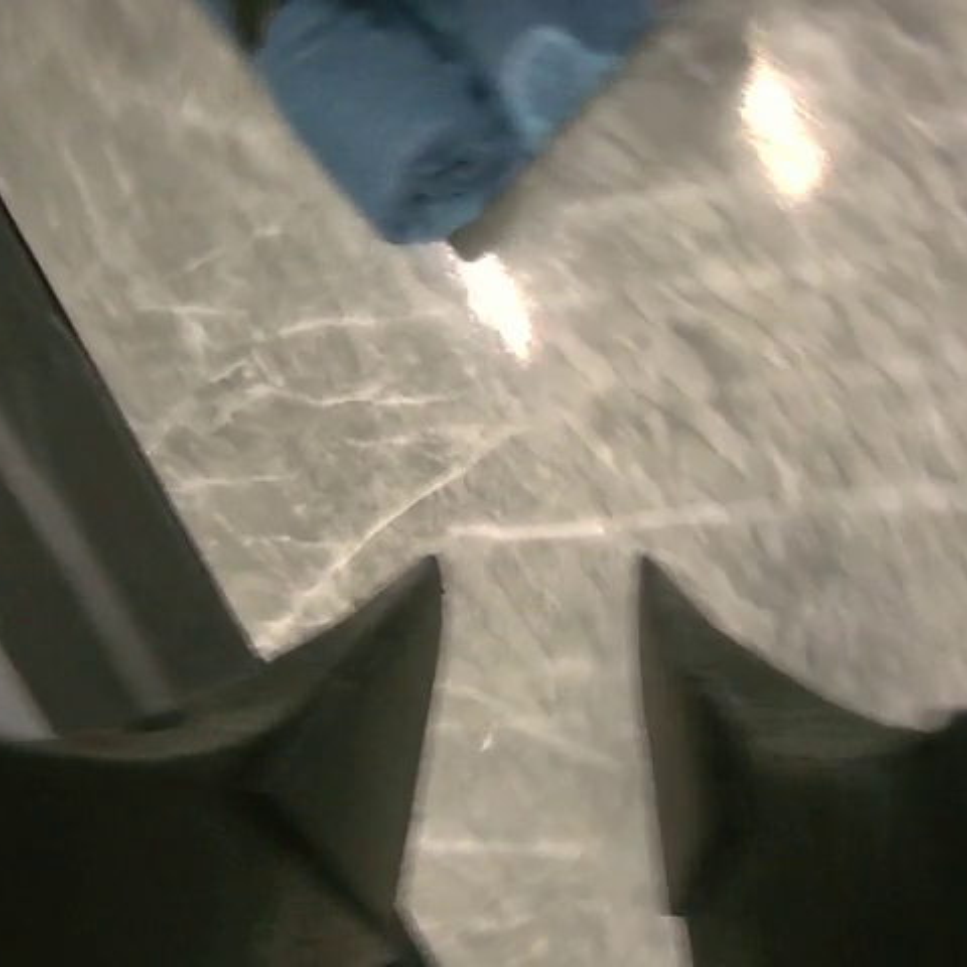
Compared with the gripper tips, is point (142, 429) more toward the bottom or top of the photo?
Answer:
Top
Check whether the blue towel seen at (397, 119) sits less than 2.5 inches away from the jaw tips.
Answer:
No
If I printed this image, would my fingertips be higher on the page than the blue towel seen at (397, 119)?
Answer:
No
